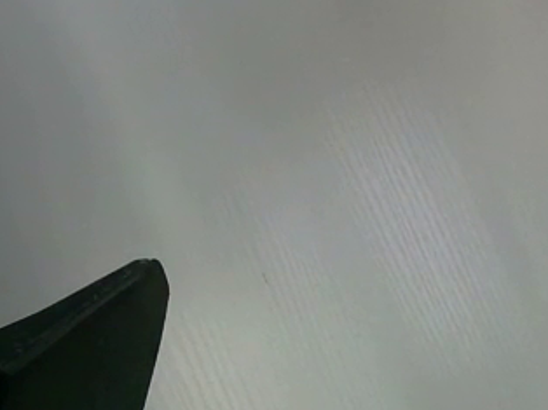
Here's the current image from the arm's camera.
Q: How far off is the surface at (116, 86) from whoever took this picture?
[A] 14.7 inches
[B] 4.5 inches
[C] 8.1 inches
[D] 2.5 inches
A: A
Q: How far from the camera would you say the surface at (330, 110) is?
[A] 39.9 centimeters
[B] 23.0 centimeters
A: A
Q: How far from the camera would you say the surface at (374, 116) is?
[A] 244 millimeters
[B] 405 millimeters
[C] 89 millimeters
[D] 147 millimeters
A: B
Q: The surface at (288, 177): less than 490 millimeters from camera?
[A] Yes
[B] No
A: A
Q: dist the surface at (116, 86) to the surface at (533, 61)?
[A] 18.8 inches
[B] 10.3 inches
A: B
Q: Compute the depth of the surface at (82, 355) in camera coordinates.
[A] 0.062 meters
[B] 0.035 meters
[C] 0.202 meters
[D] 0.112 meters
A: D
